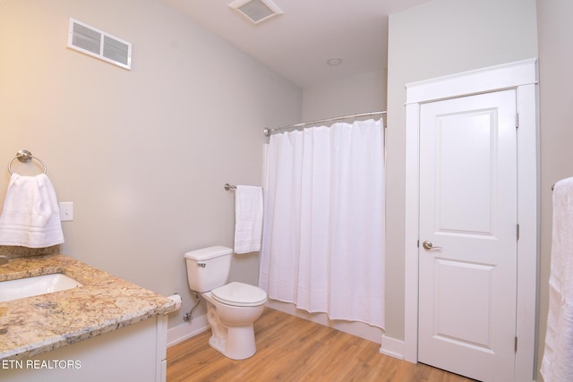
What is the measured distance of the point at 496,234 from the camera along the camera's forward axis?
1.66m

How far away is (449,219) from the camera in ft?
5.90

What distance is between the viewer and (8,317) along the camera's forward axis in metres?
0.69

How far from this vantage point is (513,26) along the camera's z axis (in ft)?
5.38

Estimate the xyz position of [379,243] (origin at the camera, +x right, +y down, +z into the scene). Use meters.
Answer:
(0.77, 0.44, 2.15)

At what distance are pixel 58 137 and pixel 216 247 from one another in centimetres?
131

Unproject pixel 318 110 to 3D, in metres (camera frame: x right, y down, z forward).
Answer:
(0.41, -1.04, 3.35)

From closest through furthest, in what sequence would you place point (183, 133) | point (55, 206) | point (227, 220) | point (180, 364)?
point (55, 206) < point (180, 364) < point (183, 133) < point (227, 220)

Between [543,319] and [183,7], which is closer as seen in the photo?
[543,319]

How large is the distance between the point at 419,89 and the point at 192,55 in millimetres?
1820

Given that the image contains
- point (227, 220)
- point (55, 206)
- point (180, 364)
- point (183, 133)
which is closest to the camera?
point (55, 206)

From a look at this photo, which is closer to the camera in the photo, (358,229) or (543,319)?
(543,319)

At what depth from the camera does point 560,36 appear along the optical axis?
1291mm

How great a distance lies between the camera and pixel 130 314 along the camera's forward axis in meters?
0.74

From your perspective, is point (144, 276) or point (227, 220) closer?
point (144, 276)

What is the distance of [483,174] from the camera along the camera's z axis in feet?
5.60

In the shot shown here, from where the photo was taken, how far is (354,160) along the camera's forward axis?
2.31 m

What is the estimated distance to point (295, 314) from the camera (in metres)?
2.59

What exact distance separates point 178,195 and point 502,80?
239 centimetres

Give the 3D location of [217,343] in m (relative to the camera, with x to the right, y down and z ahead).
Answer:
(-0.53, 1.18, 2.00)

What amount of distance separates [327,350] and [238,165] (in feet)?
5.84

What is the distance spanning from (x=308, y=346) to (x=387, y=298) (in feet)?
2.39

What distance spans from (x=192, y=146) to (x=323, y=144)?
118 centimetres
